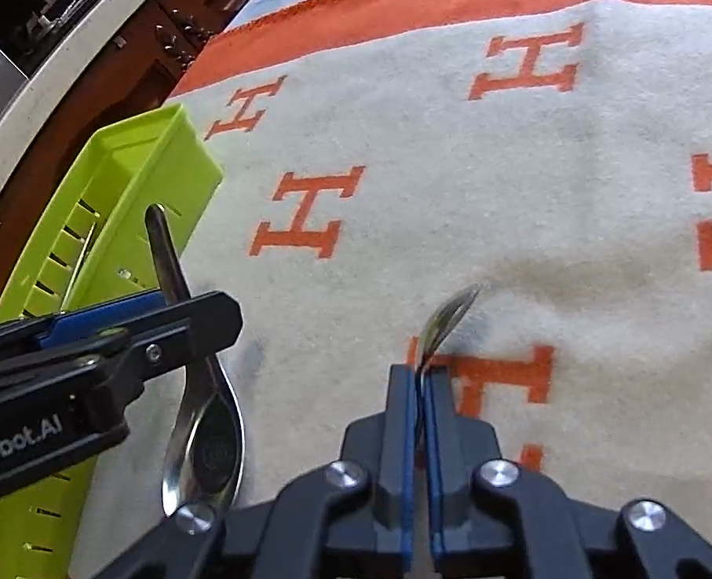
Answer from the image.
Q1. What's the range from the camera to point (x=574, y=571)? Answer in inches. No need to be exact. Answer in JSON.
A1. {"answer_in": 2}

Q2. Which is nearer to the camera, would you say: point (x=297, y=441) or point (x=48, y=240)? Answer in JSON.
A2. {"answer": "point (x=297, y=441)"}

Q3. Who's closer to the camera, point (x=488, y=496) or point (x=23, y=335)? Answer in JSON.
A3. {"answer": "point (x=488, y=496)"}

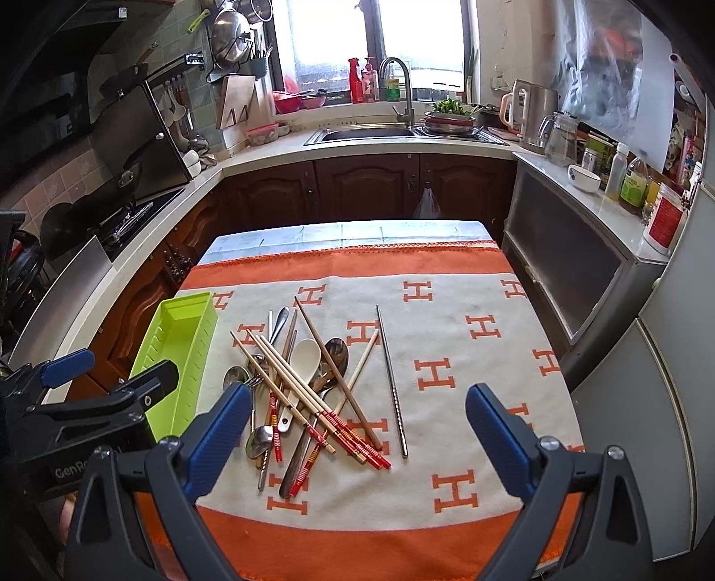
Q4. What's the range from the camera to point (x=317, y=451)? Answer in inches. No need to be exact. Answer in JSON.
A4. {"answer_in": 10}

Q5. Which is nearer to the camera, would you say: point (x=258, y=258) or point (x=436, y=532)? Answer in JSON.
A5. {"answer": "point (x=436, y=532)"}

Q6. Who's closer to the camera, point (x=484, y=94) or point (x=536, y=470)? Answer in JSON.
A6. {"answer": "point (x=536, y=470)"}

